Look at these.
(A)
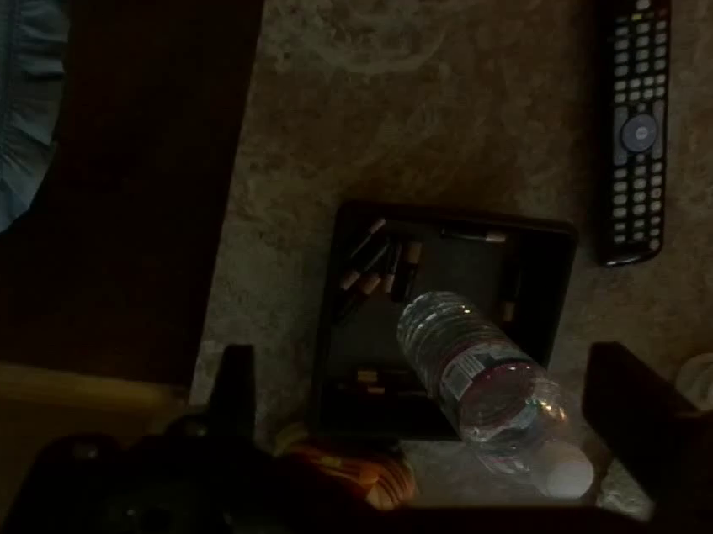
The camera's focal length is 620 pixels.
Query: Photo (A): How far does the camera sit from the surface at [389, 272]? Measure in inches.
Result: ~17.6 inches
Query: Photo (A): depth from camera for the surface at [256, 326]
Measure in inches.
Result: ~18.0 inches
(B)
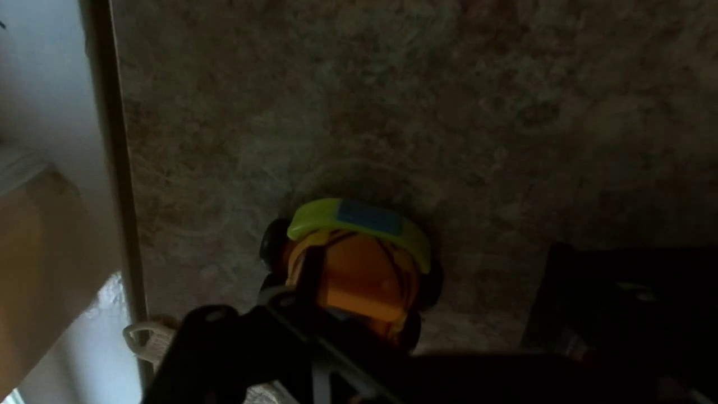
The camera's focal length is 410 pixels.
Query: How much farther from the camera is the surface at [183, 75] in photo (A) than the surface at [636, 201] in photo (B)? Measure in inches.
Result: 26.3 inches
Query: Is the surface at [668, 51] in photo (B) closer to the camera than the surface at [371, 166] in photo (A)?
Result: yes
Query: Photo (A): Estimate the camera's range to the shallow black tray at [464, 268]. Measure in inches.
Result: ~18.6 inches
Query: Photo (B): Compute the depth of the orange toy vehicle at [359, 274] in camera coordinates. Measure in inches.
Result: ~7.0 inches
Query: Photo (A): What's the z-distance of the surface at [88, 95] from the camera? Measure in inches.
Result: ~33.3 inches
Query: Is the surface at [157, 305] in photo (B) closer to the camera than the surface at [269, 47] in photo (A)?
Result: yes
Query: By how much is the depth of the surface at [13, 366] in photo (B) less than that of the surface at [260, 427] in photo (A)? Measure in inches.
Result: 7.1 inches
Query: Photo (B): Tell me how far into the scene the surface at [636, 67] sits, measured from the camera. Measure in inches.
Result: ~6.5 inches
